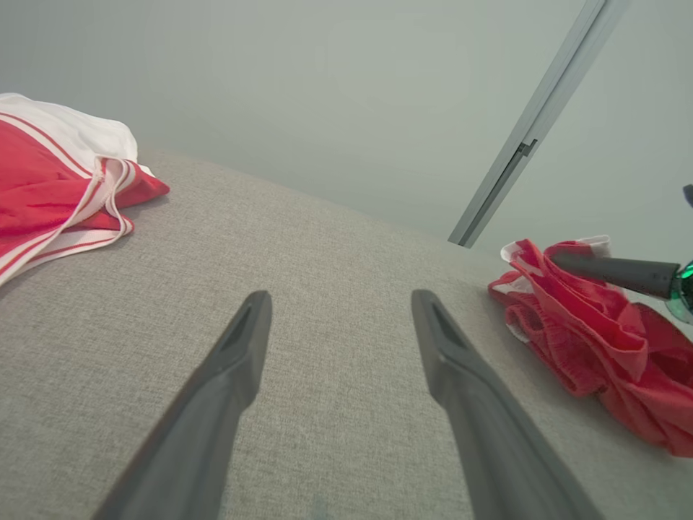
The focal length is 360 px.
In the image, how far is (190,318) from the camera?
0.704 feet

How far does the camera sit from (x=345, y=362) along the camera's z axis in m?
0.23

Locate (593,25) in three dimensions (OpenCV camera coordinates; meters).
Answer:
(0.411, -0.391, 0.568)

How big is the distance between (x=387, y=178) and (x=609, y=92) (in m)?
0.43

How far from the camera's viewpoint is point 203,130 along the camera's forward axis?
0.67 metres

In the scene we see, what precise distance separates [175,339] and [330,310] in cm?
10.2

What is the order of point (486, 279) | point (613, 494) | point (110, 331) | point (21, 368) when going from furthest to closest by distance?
point (486, 279), point (613, 494), point (110, 331), point (21, 368)

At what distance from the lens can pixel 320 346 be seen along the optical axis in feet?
0.75

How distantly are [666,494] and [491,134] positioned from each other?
23.23 inches

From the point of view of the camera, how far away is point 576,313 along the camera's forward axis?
24.8 centimetres

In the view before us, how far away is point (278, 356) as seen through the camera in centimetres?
21.2

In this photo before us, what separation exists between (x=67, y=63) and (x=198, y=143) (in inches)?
9.90

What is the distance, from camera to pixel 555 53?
0.59 meters

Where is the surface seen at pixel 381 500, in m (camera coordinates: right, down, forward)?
(0.016, 0.114, 0.170)

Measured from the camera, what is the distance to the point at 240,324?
92 millimetres

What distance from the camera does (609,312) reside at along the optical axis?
9.61 inches

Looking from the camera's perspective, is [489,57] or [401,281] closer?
[401,281]

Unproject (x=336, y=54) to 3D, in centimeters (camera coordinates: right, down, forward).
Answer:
(-1.7, -34.7, 59.3)

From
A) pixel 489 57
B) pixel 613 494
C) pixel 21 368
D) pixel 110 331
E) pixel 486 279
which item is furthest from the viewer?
pixel 489 57

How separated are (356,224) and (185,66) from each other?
457 mm

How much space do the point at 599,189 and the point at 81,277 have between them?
33.94 inches

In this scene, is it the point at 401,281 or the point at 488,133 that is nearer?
the point at 401,281
